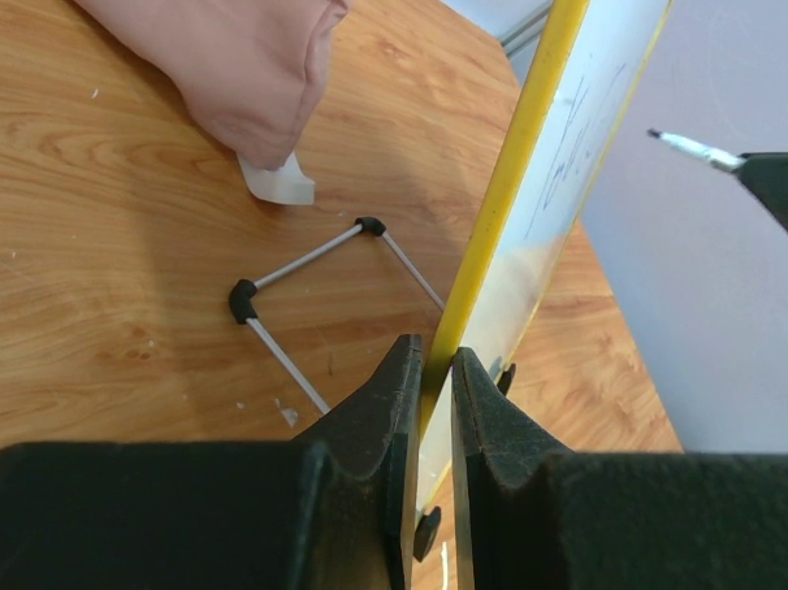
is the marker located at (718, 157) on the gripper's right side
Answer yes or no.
yes
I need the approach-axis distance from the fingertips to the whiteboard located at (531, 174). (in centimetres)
1.6
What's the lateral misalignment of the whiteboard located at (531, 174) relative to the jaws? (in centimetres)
2.1 to the right
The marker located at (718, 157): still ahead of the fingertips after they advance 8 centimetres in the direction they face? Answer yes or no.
yes
